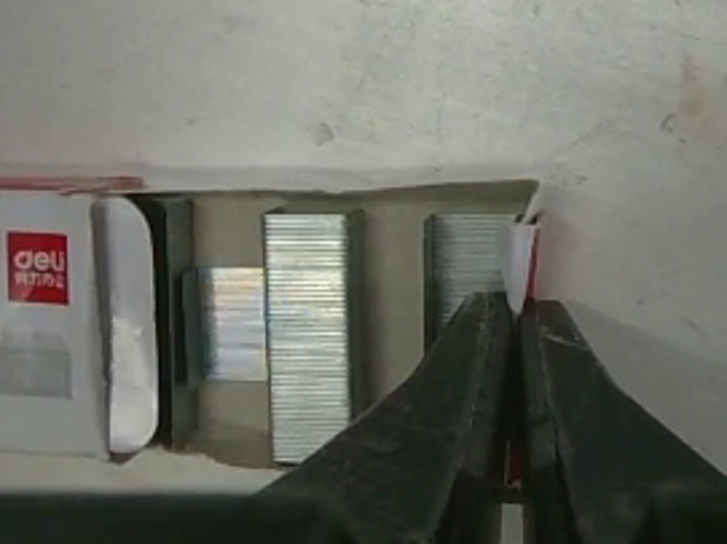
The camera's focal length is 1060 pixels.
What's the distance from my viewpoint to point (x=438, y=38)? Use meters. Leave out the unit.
0.145
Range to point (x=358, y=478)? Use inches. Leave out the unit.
3.4
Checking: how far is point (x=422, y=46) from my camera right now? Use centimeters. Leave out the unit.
14.6
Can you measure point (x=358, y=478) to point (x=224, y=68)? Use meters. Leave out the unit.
0.085
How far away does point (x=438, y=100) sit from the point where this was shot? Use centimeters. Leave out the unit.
14.7
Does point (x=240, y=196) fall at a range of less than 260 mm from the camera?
Yep.
